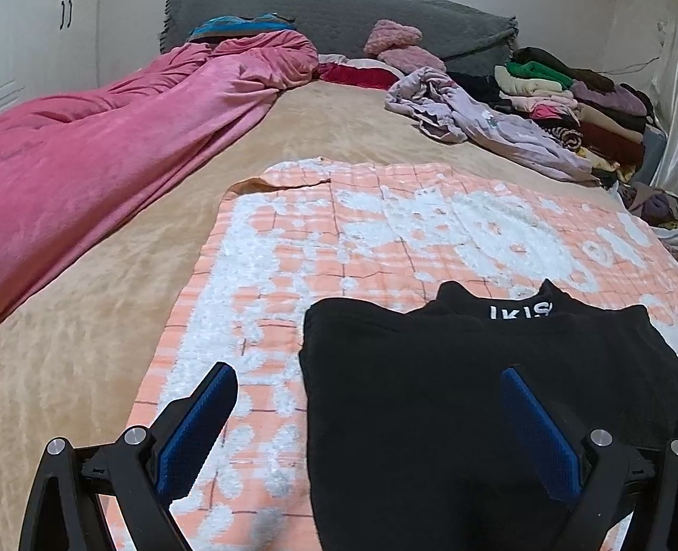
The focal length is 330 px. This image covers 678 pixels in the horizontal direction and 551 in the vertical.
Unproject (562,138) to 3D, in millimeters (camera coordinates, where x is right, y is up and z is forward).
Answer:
(1092, 694, 1237)

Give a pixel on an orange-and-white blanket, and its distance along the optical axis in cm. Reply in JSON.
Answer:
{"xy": [317, 226], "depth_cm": 39.8}

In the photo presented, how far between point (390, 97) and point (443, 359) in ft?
3.291

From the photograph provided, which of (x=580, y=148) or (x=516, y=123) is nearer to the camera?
(x=516, y=123)

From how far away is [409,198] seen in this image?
48.2 centimetres

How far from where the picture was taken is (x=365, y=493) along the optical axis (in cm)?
15.8

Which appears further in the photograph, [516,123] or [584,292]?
[516,123]

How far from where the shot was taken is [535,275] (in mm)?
367

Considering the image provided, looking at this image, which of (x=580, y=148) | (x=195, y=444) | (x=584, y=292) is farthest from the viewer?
(x=580, y=148)

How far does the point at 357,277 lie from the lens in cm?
33.1

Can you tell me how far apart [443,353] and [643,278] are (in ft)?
1.601

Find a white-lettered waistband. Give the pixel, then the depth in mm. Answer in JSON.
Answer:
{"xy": [519, 310], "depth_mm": 286}

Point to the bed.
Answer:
(80, 353)

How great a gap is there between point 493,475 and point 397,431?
0.071 meters

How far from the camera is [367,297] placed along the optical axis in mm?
308

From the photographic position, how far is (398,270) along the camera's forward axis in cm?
34.5

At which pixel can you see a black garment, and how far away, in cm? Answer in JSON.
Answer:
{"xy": [457, 437], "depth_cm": 18.1}

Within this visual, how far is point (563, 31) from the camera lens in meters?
1.369

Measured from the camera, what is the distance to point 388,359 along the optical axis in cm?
22.1

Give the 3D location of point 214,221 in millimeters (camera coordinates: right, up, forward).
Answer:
(-163, 69, 399)

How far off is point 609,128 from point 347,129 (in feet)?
5.099
